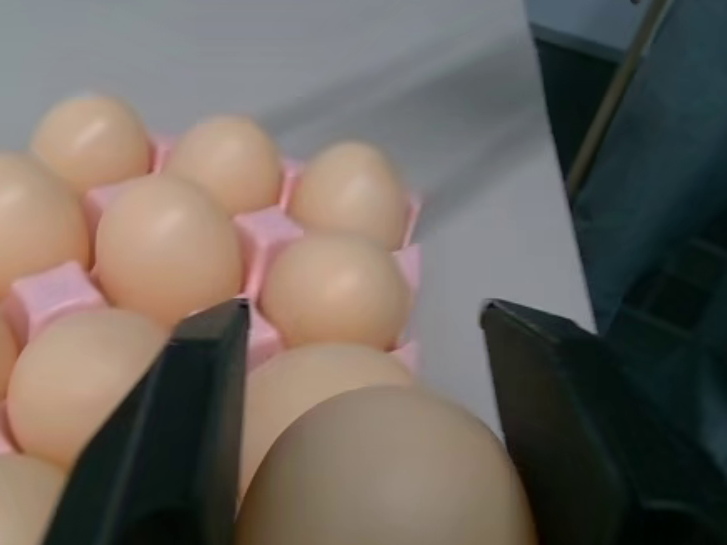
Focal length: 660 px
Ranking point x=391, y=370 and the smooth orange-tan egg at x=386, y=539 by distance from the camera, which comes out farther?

point x=391, y=370

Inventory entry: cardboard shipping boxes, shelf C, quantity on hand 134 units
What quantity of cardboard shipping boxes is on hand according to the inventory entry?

The entry lists 134 units on hand.

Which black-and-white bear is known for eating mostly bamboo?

The giant panda

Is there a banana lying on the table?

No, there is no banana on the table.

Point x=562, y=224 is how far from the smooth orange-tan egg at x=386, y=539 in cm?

24.1 centimeters

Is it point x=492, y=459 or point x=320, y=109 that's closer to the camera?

point x=492, y=459

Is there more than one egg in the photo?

Yes, there are several.

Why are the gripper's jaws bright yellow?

The gripper's jaws are actually black, not bright yellow.

